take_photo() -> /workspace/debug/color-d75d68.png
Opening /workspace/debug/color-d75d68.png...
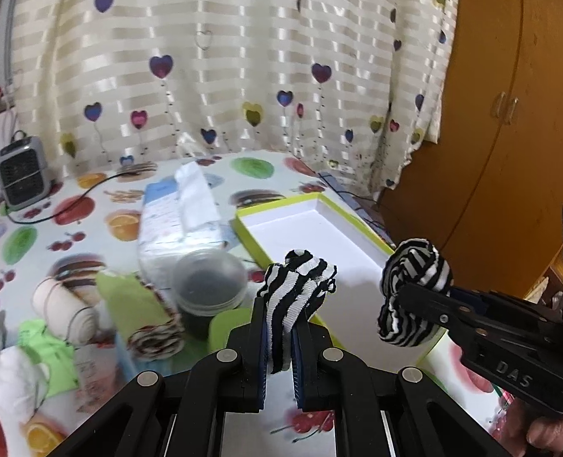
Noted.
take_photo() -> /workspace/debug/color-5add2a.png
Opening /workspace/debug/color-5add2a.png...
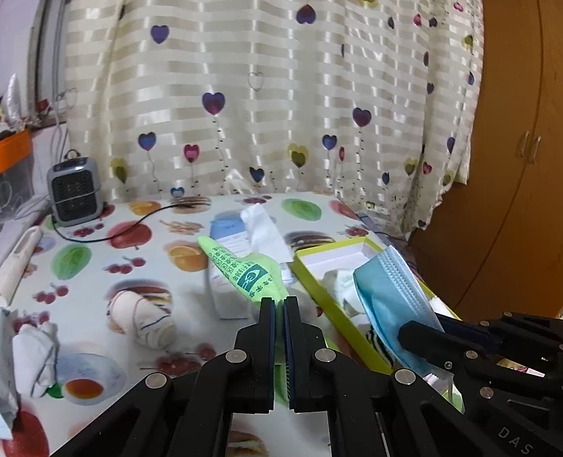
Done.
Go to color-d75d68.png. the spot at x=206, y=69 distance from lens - 52.3 cm
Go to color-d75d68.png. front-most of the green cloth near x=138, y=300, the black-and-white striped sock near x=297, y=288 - the black-and-white striped sock
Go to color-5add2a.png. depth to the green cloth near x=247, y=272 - 13.6 cm
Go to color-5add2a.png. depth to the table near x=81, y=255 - 34.3 cm
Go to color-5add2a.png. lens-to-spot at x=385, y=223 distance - 97.5 cm
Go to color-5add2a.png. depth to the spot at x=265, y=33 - 50.8 cm
